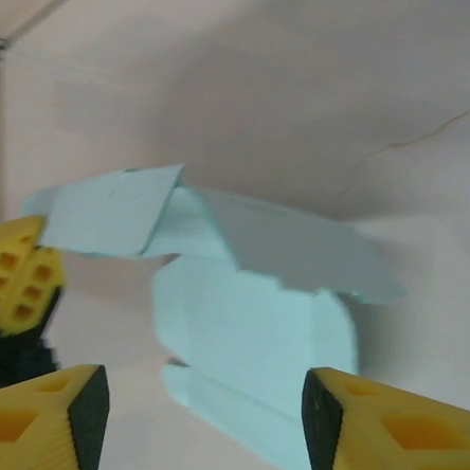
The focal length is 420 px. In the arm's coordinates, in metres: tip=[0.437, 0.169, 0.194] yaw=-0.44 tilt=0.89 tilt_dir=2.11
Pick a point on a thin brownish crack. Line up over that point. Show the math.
Thin brownish crack: at (457, 119)
Spot straight below the gripper: (447, 298)
Error right in the picture ≈ 0.004 m
Error up in the picture ≈ 0.093 m
Picture right, in the arm's axes = (cos(yaw), sin(yaw)) = (cos(-0.44), sin(-0.44)) = (0.905, -0.426)
Picture up, in the arm's axes = (-sin(yaw), cos(yaw)) = (0.426, 0.905)
Move = error right × picture right + error up × picture up = 0.004 × (0.905, -0.426) + 0.093 × (0.426, 0.905) = (0.043, 0.082) m
New position = tip + move = (0.437, 0.169) + (0.043, 0.082) = (0.480, 0.251) m
Length of the move = √(0.043² + 0.082²) = 0.093 m
Already lined up (within 0.02 m)? 0.093 ≥ 0.02, so no
